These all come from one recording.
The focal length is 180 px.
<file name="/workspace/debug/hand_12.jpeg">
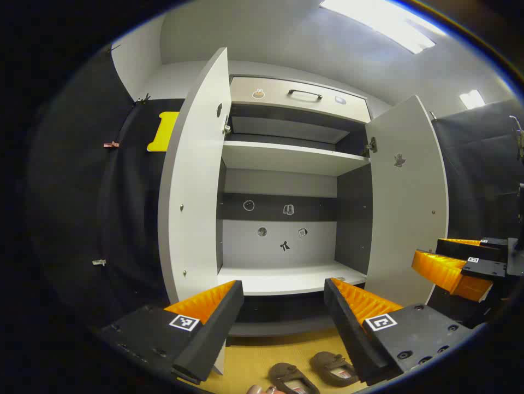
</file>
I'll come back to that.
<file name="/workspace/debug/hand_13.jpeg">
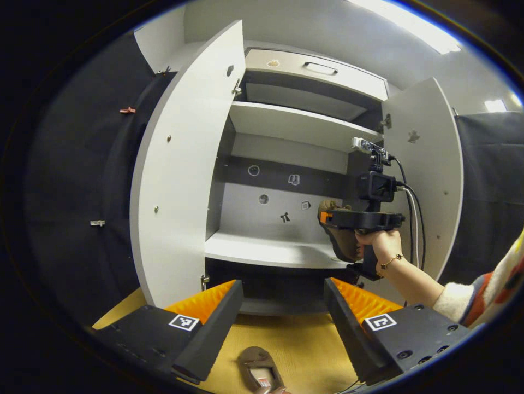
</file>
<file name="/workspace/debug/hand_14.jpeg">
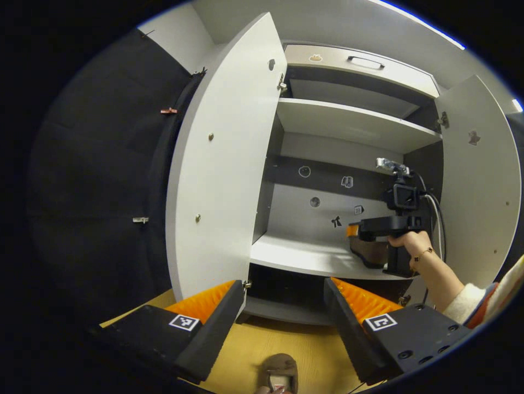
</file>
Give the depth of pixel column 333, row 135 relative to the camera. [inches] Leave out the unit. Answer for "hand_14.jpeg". 22.0
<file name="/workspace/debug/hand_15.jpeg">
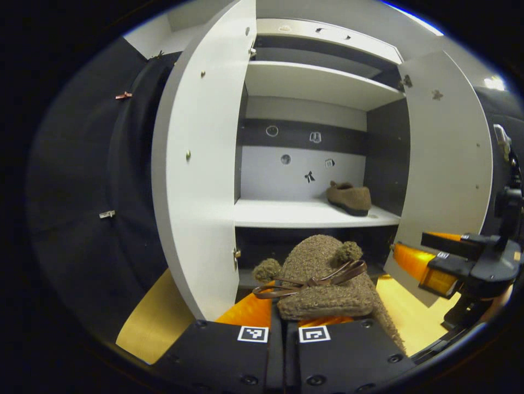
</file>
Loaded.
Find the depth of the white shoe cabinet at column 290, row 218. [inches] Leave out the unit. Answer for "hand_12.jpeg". 27.6
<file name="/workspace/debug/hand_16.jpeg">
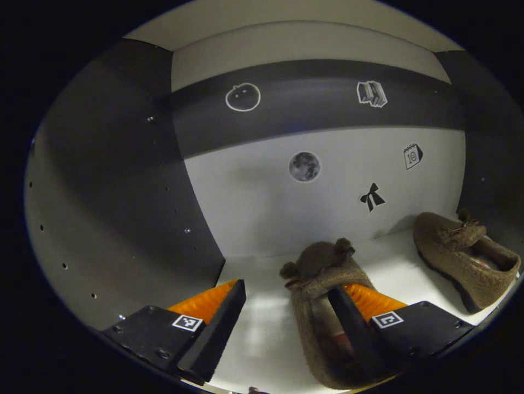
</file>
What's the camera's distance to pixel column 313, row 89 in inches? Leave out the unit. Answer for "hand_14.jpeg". 19.9
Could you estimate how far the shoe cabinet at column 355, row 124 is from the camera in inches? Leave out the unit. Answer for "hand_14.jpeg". 16.3
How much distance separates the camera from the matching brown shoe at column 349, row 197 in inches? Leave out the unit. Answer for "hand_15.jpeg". 17.0
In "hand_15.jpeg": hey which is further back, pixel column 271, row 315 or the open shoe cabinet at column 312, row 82 open shoe cabinet at column 312, row 82
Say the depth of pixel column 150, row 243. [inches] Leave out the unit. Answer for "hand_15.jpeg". 33.6
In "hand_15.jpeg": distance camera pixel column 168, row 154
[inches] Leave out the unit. 4.6
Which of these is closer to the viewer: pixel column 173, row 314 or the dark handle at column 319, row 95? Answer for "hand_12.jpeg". pixel column 173, row 314
